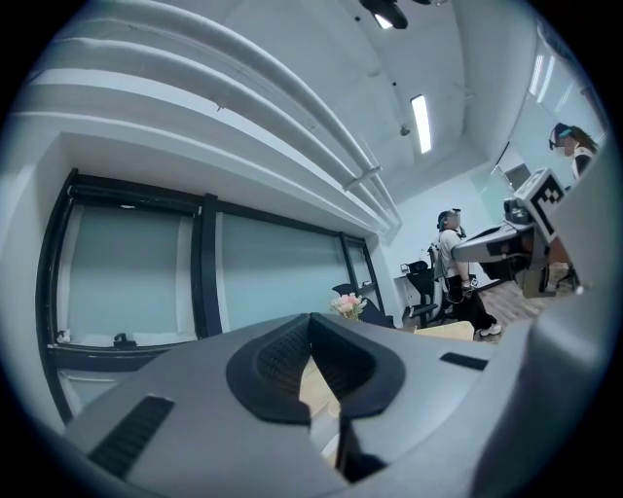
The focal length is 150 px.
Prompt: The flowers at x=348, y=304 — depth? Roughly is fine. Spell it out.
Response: Two feet.

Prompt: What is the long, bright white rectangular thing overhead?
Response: It's a ceiling light that is switched on.

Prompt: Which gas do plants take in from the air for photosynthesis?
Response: Carbon dioxide.

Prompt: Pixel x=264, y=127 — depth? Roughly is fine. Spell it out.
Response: Two feet.

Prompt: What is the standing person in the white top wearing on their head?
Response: A dark cap.

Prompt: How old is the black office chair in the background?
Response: I can't tell the chair's age from what I see.

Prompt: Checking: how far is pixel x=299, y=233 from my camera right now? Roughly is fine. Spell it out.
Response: Five feet.

